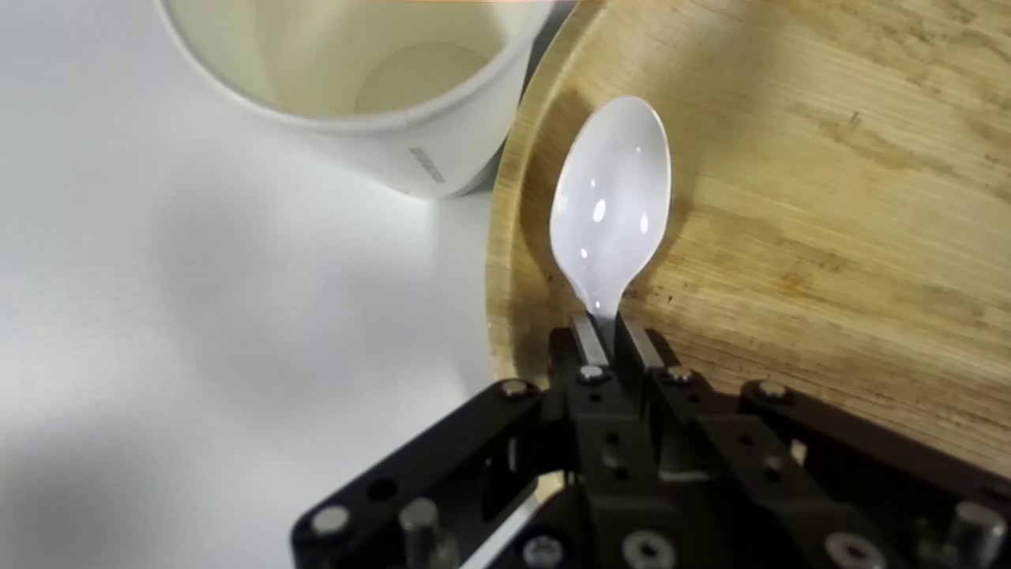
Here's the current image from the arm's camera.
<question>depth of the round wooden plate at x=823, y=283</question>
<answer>Roughly 0.166 m.</answer>
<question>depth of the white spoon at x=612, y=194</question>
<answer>Roughly 0.161 m.</answer>
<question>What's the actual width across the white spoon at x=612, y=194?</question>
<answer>Roughly 0.034 m.</answer>
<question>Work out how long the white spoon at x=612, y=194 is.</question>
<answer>Roughly 0.058 m.</answer>
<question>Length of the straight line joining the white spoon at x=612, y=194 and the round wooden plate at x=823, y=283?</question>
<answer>Roughly 0.071 m.</answer>
